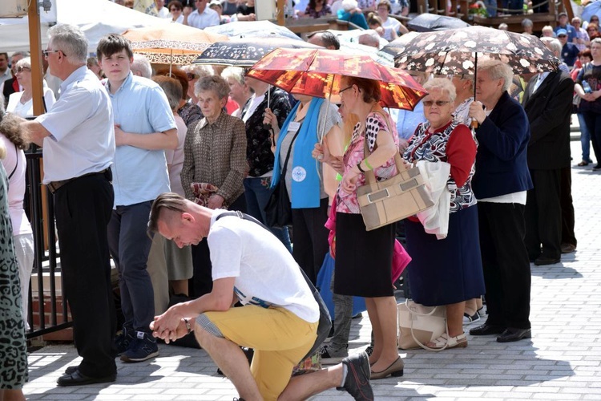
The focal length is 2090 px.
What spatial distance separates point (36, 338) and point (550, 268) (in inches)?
241

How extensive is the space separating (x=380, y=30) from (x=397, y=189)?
2425 centimetres

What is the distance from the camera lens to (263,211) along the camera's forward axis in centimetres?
1540

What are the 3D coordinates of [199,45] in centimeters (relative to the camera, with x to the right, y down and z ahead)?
(-97, -149, 2008)

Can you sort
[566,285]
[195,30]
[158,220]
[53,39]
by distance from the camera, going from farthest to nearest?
[195,30], [566,285], [53,39], [158,220]

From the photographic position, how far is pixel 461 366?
12773mm

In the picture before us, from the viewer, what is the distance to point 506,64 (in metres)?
14.3

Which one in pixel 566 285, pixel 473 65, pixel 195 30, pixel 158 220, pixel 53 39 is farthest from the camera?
pixel 195 30

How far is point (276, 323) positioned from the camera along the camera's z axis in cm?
997

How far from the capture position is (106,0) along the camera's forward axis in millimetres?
25672

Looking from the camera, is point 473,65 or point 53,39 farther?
point 473,65

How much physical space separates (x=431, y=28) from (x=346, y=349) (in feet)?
55.8

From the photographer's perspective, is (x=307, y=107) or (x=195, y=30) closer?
(x=307, y=107)

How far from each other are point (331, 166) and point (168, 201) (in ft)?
10.9

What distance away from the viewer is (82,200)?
12.2 metres

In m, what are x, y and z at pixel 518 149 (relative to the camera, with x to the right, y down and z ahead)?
(1.45, -0.34, 13.89)

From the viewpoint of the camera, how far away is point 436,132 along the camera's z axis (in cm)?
1343

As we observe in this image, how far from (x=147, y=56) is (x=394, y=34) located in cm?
1731

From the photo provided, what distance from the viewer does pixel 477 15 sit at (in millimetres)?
56594

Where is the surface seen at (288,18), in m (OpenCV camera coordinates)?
(-0.23, -3.66, 42.19)

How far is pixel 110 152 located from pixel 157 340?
2.31 metres

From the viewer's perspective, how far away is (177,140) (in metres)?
13.8

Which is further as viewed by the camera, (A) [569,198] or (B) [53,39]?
(A) [569,198]
